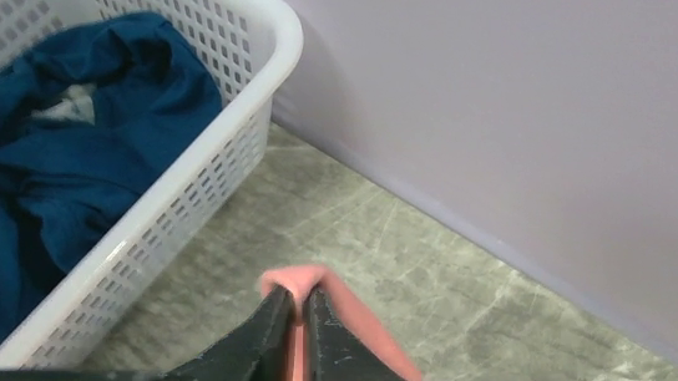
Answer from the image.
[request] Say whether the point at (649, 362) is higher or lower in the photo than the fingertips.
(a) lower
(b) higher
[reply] a
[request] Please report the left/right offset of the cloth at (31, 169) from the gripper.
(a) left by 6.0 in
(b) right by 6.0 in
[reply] a
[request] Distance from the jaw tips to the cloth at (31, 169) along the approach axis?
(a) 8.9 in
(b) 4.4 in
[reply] b
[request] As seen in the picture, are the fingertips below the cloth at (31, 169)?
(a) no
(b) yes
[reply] b
